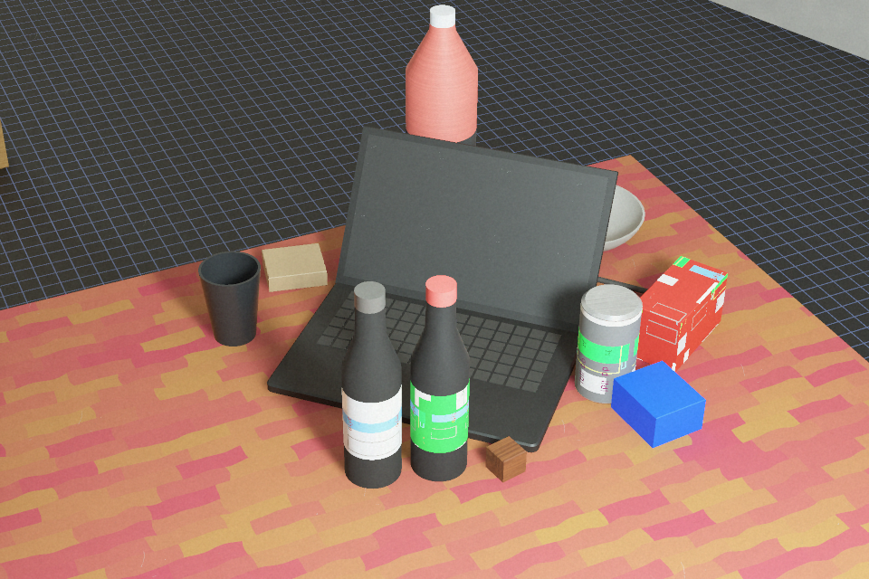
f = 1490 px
In the real scene, the block seen at 506,459 and pixel 573,508 are separated by 0.09 m, point to point.
From the camera's viewpoint, the farther of the bottle seen at 439,388 and pixel 501,247 is pixel 501,247.
Between the block seen at 506,459 and the box seen at 294,267, the one more in the foreground is the block.
Pixel 277,224 is at a depth of 3.34 m.
